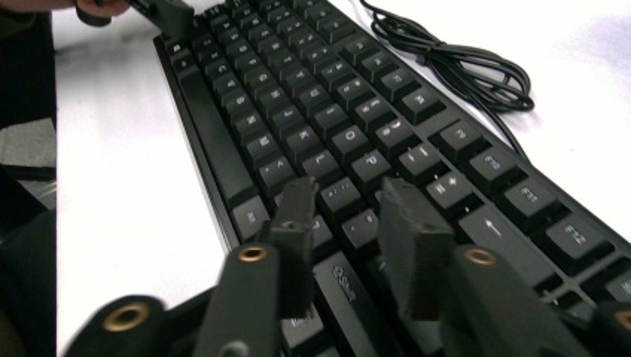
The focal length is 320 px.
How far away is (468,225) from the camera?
12.2 cm

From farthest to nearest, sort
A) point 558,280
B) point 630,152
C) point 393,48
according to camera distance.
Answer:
point 393,48 > point 630,152 > point 558,280

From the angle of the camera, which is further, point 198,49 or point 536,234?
point 198,49

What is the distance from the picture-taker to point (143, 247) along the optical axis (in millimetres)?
169

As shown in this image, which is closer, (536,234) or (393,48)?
(536,234)

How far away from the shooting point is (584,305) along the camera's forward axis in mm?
100

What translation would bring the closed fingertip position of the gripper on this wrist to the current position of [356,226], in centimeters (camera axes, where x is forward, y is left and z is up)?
(1.9, -0.8, -1.3)

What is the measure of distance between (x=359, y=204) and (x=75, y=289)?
0.150 m

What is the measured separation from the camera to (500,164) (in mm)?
131

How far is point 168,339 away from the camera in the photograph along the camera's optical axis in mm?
60

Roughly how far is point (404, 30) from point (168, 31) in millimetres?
153

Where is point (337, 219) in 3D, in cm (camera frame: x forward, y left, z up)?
(13.9, -0.9, -1.7)

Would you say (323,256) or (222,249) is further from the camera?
(222,249)

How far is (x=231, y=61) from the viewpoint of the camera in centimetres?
22.1

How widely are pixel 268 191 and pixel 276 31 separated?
13.3cm

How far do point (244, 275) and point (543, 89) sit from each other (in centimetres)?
19.1

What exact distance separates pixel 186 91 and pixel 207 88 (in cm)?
1.5

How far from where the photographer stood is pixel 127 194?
7.57 inches

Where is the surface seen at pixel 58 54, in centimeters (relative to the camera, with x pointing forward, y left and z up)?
(30.6, 24.4, 11.9)

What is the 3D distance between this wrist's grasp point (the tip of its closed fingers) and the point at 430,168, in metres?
0.050

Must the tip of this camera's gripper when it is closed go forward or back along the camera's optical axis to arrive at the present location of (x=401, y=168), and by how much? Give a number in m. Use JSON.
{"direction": "forward", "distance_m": 0.032}

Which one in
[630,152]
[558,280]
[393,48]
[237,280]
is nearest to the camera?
[237,280]

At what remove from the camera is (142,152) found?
0.210 meters

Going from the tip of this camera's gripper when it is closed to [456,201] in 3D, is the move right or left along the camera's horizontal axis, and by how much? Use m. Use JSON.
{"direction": "right", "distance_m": 0.047}

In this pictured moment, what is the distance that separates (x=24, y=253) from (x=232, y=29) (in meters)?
0.243

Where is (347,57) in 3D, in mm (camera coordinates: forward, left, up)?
(194, -19, 73)

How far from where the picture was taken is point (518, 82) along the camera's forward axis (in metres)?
0.171
